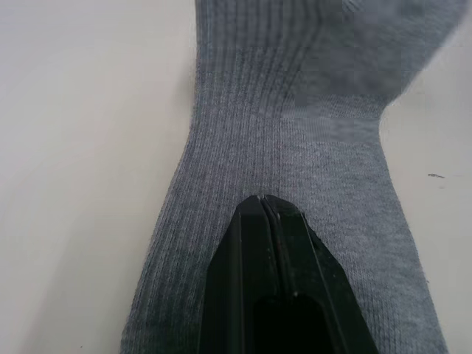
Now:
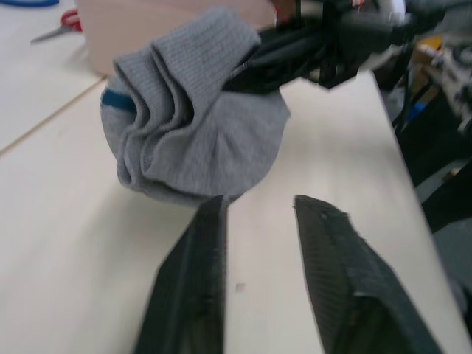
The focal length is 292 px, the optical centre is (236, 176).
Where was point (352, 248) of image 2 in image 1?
on the gripper
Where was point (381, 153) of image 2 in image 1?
out of view
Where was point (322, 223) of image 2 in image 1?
on the gripper
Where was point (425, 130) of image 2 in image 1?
out of view
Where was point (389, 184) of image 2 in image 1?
out of view
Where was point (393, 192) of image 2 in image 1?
out of view
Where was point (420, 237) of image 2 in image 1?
out of view
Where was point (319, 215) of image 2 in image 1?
on the gripper
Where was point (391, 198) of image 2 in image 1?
out of view
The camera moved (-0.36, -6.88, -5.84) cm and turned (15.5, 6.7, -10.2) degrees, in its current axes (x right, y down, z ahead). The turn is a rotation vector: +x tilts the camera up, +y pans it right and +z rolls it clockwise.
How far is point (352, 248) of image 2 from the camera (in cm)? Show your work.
In image 1: it moves with the camera, so can't triangulate
Estimated depth: about 6.6 cm
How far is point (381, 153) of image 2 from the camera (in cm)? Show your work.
In image 1: out of view, so can't triangulate
Estimated depth: about 37.6 cm
